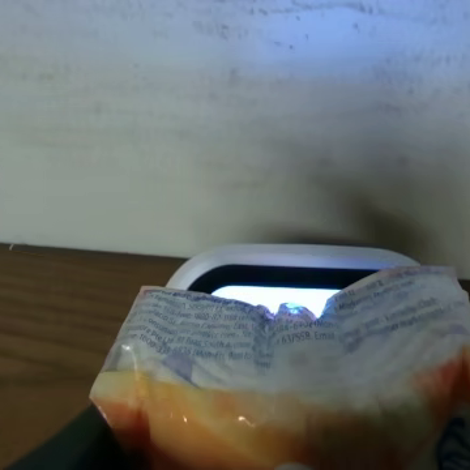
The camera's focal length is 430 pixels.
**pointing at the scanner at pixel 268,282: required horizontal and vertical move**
left by 0.7 cm, up by 0.2 cm

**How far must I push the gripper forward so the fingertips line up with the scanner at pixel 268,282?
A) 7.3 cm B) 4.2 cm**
B

